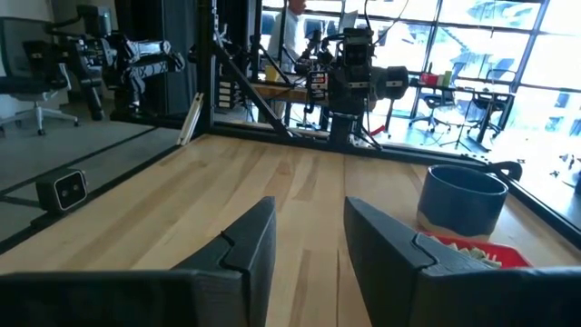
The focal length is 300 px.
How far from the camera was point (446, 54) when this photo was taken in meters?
3.924

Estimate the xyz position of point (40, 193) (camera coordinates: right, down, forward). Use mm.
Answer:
(-311, 39, 366)

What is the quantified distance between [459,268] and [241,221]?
0.054 m

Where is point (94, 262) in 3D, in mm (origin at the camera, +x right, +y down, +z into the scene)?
(-210, 109, 316)

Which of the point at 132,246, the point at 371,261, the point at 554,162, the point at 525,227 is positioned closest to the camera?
the point at 371,261

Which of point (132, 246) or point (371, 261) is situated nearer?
point (371, 261)

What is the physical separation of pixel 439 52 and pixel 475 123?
3.564ft

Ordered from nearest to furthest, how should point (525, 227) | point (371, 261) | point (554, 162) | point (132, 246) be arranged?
1. point (371, 261)
2. point (132, 246)
3. point (525, 227)
4. point (554, 162)

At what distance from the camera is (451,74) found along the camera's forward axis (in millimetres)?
3946

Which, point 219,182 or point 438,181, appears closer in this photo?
point 438,181

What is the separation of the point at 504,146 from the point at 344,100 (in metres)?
4.063

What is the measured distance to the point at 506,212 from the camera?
1.744ft

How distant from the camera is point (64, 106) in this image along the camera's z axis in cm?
380.4

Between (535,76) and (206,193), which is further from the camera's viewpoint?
(535,76)

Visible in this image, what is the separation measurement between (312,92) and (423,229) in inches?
12.50

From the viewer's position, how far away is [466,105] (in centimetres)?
398.5

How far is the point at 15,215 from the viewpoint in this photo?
1.230 ft

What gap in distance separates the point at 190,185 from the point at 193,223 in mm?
118

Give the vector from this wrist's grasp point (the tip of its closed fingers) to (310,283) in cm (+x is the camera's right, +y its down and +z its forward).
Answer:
(1.2, 11.4, 21.2)

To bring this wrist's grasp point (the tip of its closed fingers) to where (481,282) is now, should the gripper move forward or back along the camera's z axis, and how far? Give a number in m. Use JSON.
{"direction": "back", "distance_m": 0.068}

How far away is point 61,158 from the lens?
8.332ft

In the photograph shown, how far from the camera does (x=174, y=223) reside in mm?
399

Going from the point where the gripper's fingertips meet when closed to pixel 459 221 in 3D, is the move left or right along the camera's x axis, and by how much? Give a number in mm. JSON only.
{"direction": "right", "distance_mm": 223}

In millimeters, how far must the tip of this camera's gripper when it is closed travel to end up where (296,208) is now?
366

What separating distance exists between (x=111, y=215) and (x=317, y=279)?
0.288 m

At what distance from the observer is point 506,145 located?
3.718 metres

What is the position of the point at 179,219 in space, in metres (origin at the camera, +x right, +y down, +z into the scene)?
(-0.152, 0.079, 0.409)
